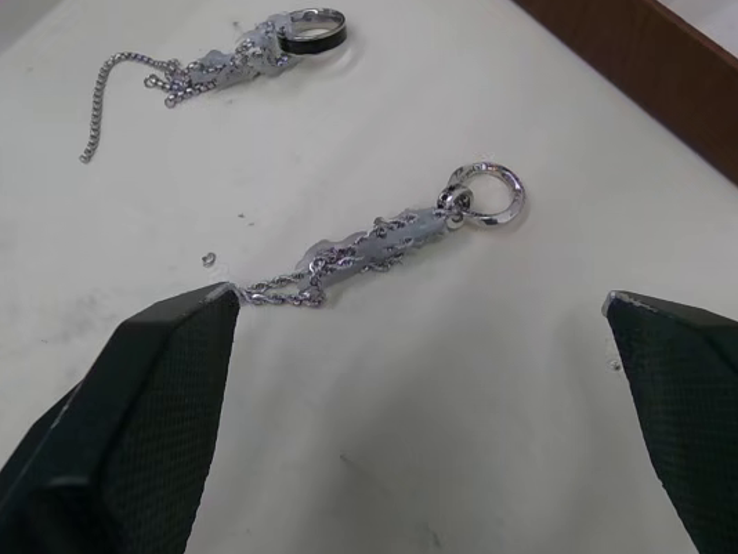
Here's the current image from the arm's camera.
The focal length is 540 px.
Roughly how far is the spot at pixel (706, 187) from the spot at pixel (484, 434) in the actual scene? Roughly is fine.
3 inches

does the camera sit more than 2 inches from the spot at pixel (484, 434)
yes

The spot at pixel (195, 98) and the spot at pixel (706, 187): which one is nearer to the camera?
the spot at pixel (706, 187)

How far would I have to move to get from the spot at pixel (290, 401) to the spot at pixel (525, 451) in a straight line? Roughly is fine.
2 inches

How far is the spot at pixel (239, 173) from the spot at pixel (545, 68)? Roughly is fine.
4 inches

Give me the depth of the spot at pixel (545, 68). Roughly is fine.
6 inches

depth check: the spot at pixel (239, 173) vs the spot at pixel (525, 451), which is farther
the spot at pixel (239, 173)

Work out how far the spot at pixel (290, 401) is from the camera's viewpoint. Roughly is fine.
5 inches

